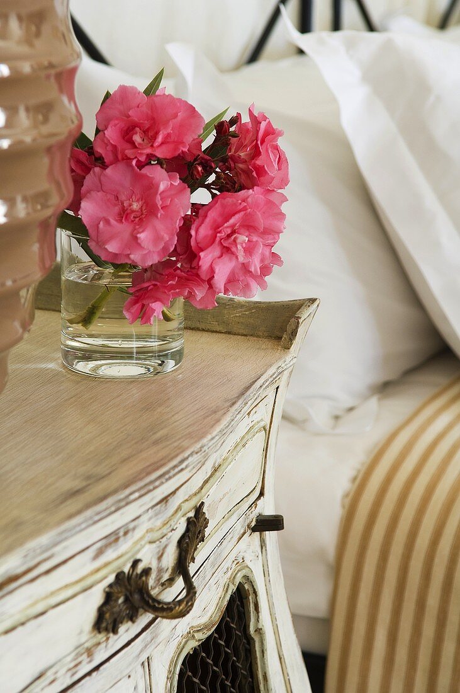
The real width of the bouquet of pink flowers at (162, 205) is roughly 17.7 cm.
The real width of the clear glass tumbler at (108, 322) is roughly 9.5 cm.
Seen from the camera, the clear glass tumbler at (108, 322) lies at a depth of 77.5 cm.
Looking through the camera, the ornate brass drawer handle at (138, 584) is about 62.8 cm away.
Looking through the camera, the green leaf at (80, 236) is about 75.6 cm away.
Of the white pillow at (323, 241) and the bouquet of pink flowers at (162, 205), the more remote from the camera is the white pillow.
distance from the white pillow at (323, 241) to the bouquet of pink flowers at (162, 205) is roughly 58.5 cm
